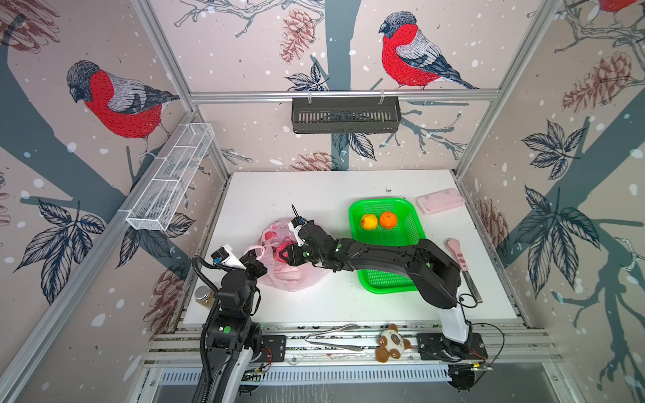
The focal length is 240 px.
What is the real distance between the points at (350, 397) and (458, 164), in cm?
109.6
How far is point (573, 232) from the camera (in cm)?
66.8
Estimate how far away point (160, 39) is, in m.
0.80
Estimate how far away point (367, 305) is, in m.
0.84
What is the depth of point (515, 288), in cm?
90.6
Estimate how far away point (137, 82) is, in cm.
73.9
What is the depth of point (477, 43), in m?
0.85
